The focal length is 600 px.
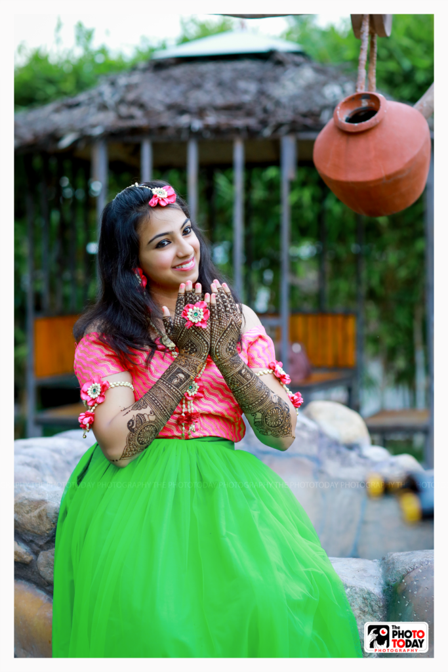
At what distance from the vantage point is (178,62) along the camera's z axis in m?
5.01

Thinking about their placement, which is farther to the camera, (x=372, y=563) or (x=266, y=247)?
(x=266, y=247)

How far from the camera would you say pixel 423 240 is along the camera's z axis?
21.9 ft

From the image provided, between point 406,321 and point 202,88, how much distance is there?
3760 millimetres

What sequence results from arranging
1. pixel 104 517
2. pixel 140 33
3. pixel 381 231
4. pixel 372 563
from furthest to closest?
pixel 381 231, pixel 140 33, pixel 372 563, pixel 104 517

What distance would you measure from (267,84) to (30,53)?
3807 millimetres

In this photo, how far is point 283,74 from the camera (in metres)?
4.69

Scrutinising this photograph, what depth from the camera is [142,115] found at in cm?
454

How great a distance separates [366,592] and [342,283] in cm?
589

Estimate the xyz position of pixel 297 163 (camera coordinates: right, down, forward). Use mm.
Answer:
(748, -1753, 6086)

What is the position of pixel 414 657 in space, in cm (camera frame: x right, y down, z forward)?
(52, 87, 162)

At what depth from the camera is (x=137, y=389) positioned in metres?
1.62

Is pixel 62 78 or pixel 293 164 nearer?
pixel 293 164

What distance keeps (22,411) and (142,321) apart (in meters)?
5.89

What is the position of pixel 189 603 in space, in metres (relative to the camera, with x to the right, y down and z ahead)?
(-0.08, 0.59, 1.32)

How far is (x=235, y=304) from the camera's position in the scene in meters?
1.52

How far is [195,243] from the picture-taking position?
1636mm

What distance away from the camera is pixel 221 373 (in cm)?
153

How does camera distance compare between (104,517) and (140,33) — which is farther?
(140,33)

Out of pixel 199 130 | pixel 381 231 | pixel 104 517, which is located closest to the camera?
pixel 104 517

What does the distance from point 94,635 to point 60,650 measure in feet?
0.89

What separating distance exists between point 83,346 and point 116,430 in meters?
0.28

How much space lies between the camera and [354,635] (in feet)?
4.95
